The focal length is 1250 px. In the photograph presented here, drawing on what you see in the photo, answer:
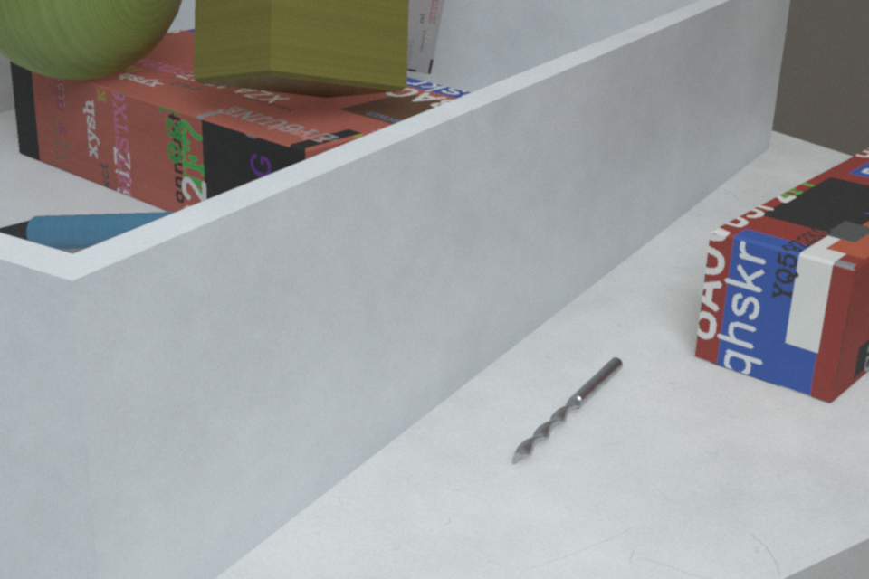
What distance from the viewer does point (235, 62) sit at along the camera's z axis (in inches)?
15.13

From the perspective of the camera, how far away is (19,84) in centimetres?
47.8

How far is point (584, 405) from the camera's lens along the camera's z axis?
0.32m

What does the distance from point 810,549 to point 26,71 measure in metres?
0.34

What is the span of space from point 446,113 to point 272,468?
0.09 meters

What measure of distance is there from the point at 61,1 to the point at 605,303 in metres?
0.20

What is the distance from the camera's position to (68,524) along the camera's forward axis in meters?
0.22

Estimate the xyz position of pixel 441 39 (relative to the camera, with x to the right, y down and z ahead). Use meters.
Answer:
(0.003, -0.120, 0.602)

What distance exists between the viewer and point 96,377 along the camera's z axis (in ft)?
0.68

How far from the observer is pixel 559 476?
0.953ft

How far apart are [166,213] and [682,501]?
182mm

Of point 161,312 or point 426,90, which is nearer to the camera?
point 161,312

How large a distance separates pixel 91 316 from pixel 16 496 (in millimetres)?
43

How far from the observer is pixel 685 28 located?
0.42 metres

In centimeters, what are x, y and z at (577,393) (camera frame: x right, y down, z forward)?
(3.7, 2.6, 32.1)

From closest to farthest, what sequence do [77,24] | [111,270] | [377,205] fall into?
[111,270] < [377,205] < [77,24]

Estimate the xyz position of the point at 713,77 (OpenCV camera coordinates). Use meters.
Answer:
(0.101, -0.077, 0.455)

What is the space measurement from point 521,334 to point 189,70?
0.19m

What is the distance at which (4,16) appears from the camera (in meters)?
0.41

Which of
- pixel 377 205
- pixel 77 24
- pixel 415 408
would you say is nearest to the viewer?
pixel 377 205

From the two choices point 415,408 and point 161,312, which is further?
point 415,408

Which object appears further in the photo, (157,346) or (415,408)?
(415,408)

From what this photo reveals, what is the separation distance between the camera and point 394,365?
29.5cm
